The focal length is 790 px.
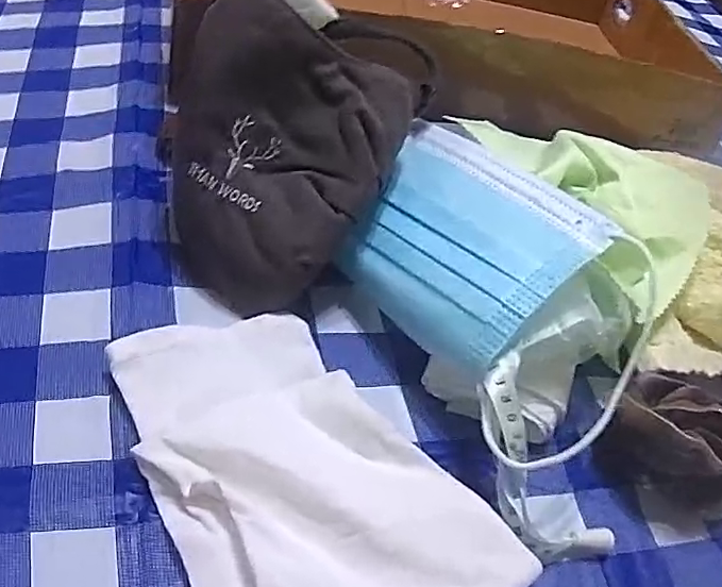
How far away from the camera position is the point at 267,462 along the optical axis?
0.247 m

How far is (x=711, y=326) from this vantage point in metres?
0.338

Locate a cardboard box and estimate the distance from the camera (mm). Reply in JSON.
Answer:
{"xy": [468, 28], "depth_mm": 401}

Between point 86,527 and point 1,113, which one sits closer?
point 86,527

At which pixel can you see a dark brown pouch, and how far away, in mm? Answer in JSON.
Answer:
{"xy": [276, 166], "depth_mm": 309}

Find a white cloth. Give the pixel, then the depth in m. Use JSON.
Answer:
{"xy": [319, 506], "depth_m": 0.236}

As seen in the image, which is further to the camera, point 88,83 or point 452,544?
point 88,83

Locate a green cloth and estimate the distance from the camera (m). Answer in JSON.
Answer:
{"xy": [617, 187], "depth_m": 0.379}

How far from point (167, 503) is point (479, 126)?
235 mm

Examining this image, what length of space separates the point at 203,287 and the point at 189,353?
46 mm

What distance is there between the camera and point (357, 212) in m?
0.301

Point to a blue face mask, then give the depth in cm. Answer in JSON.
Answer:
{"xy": [479, 251], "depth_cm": 28.7}

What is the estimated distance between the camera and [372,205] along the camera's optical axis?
32.4cm

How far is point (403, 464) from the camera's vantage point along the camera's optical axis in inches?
9.86

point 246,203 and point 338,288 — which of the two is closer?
point 246,203

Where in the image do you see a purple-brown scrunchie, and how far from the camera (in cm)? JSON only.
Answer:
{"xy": [681, 442], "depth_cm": 26.1}

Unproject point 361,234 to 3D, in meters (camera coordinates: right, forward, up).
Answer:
(0.000, 0.320, 0.024)

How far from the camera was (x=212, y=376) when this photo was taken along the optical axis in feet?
0.904

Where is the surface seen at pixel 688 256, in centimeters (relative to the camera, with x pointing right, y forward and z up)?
(14.7, 33.9, 2.1)

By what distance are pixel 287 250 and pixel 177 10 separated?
16.5 cm

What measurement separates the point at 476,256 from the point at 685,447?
101mm

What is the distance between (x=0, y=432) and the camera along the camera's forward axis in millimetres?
253

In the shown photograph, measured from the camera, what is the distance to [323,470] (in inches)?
9.69
